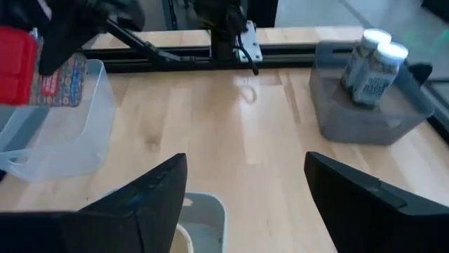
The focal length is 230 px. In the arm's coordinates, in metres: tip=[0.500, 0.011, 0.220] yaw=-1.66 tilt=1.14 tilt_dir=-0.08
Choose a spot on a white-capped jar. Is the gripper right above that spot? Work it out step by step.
White-capped jar: pixel (374, 36)
Where the gripper would land: below the picture
Error right in the picture ~ 0.255 m
Error up in the picture ~ 0.338 m
Picture right, in the arm's axes = (cos(yaw), sin(yaw)) = (cos(-1.66), sin(-1.66)) = (-0.089, -0.996)
Picture up, in the arm's axes = (-sin(yaw), cos(yaw)) = (0.996, -0.089)
Move = error right * picture right + error up * picture up = 0.255 * (-0.089, -0.996) + 0.338 * (0.996, -0.089) = (0.314, -0.284) m
New position = tip + move = (0.500, 0.011) + (0.314, -0.284) = (0.814, -0.273) m
Length of the move = sqrt(0.314**2 + (-0.284)**2) = 0.423 m
Lined up (within 0.02 m)? 0.423 >= 0.02, so no
